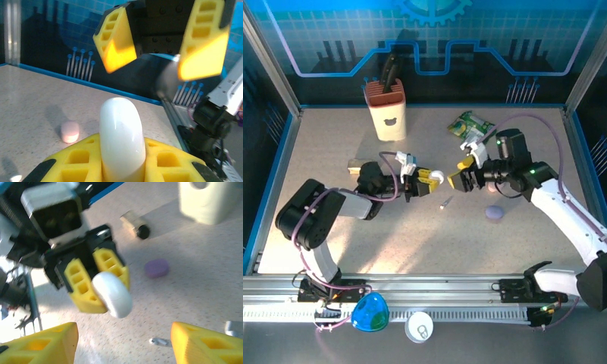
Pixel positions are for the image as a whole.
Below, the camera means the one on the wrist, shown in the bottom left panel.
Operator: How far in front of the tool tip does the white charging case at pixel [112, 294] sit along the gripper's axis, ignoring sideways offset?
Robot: 1.5 in
